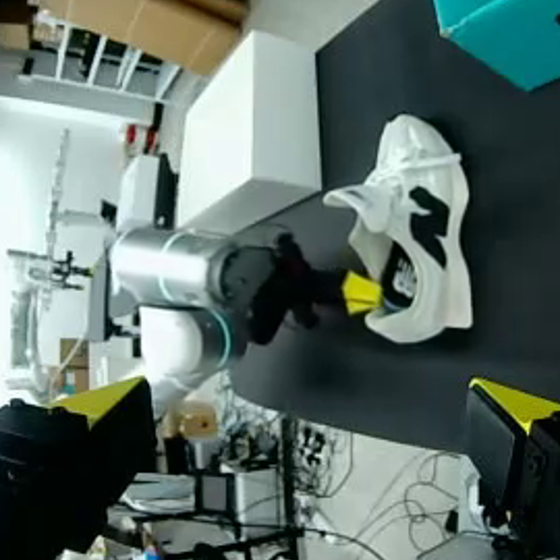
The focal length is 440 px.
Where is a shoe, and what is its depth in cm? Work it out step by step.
Location: (413, 198)
Edge pixels: (352, 245), (463, 212)
Size in the image = sqrt((463 - 352)**2 + (245 - 212)**2) = 116 px
Physical size ~ 13.9 cm
Distance = focal length * physical size / size in the image = 440 * 13.9 / 116 = 52.7 cm
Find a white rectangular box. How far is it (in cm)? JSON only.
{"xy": [252, 162], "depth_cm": 69.2}
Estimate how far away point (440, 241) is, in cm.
49.1
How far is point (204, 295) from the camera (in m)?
0.527
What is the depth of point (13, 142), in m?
4.044
